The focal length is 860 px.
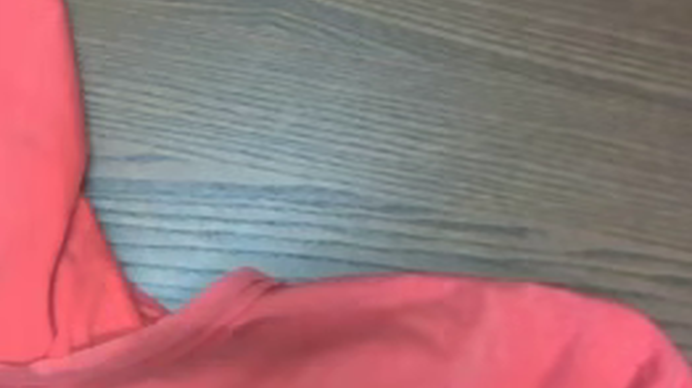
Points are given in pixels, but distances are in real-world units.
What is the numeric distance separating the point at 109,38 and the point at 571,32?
250 mm

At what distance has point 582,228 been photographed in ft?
1.558

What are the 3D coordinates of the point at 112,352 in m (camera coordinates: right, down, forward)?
(-0.116, 0.079, 0.415)

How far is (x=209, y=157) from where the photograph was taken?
0.444 metres

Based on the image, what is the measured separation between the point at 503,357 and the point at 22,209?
9.87 inches

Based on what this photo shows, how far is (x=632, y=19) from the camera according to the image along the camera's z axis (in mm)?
499

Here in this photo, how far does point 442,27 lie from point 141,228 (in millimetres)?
195

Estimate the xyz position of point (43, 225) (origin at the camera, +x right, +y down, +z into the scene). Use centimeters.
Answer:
(-15.5, 1.7, 42.2)

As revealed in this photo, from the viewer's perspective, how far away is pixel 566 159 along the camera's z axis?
1.573 ft

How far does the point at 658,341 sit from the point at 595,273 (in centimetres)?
4.3

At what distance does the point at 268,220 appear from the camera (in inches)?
17.52

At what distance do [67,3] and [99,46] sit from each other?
3.0 cm

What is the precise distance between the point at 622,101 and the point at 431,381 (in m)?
0.184

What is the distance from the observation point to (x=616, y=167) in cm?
48.3

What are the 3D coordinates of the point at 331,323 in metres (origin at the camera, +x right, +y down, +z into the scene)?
(-0.009, 0.064, 0.437)

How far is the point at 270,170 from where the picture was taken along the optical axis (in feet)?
1.474

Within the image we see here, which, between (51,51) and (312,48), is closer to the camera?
(51,51)

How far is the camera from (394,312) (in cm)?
44.4

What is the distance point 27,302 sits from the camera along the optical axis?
0.415 m
